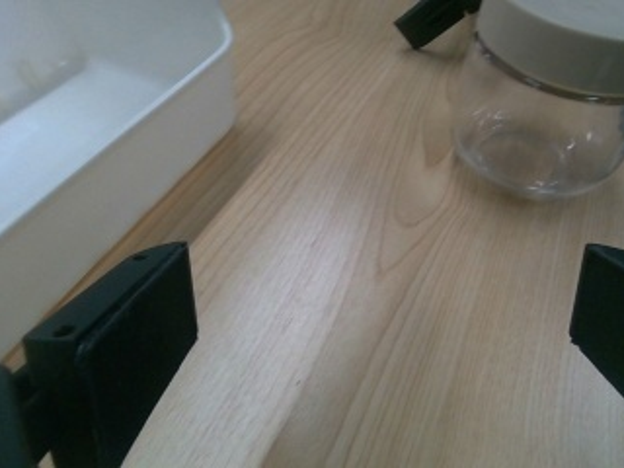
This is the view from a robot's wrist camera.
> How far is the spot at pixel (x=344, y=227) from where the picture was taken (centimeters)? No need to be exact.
19 cm
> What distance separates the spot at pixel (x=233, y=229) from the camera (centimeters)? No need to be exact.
19 cm
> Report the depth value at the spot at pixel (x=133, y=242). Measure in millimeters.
192 mm
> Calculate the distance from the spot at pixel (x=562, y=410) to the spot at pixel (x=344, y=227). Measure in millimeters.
110 mm
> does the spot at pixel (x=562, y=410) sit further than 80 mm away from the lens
yes
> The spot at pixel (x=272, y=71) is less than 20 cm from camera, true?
no
